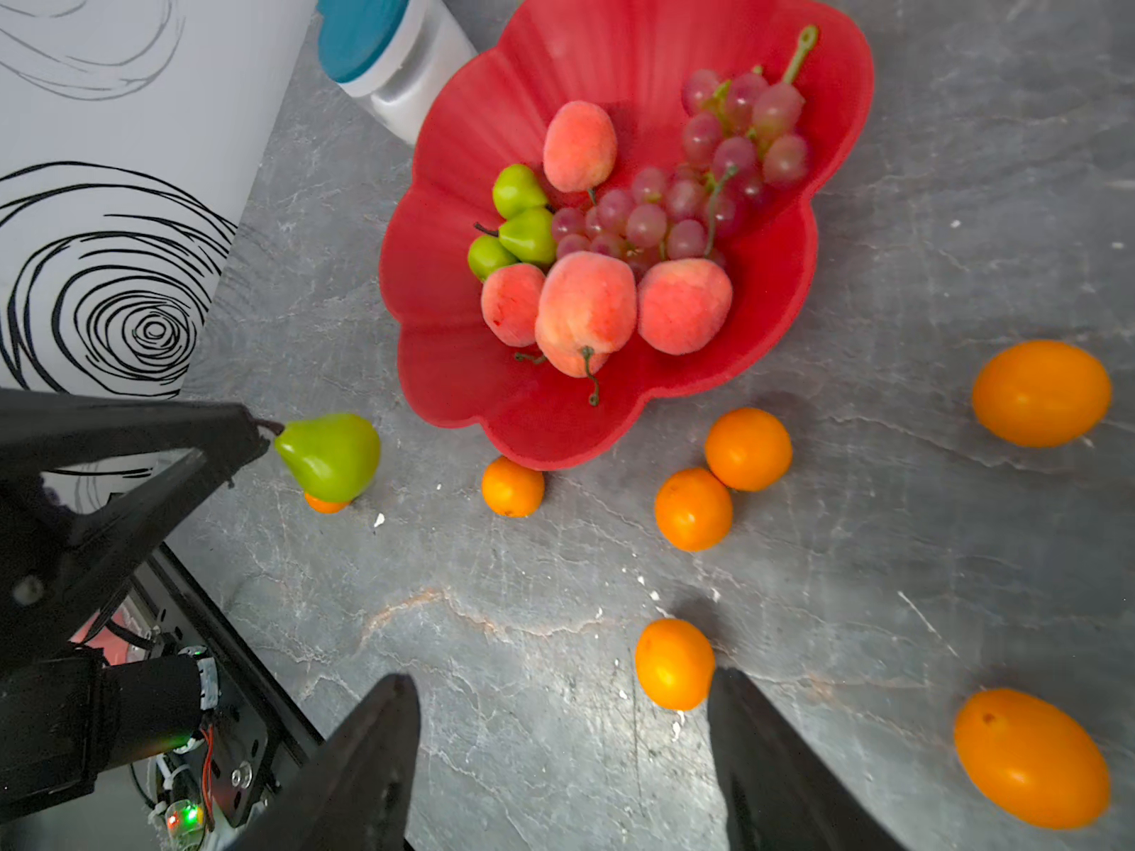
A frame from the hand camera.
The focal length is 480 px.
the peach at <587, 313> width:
4.0 cm
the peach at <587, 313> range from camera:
18.6 cm
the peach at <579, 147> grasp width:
3.8 cm
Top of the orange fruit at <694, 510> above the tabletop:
3.0 cm
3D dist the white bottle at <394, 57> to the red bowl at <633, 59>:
15.4 cm
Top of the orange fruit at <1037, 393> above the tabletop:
2.8 cm
